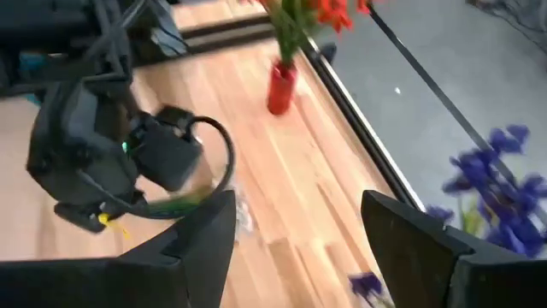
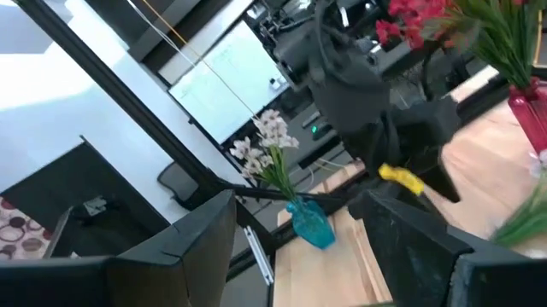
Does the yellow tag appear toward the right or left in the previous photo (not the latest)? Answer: Left.
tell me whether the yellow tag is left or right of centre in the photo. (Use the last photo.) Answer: Right.
